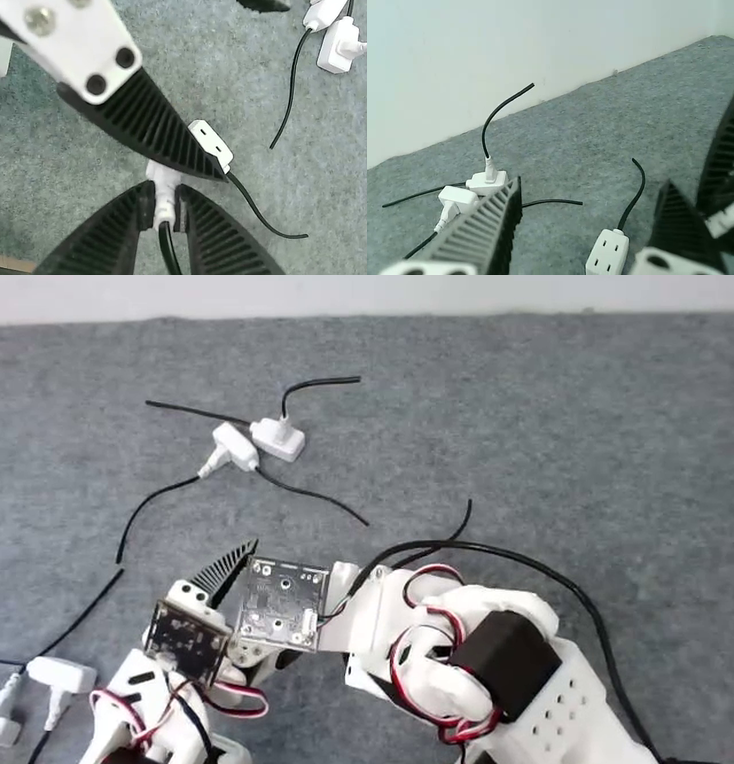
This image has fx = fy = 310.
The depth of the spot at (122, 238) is 10 cm.
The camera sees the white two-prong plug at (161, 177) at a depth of 14 cm.
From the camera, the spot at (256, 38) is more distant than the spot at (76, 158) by 5 cm.
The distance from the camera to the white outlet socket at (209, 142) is 28 cm.
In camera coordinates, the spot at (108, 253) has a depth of 9 cm.
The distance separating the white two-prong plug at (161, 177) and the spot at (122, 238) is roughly 5 cm.
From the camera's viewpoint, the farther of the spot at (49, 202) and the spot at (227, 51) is the spot at (227, 51).
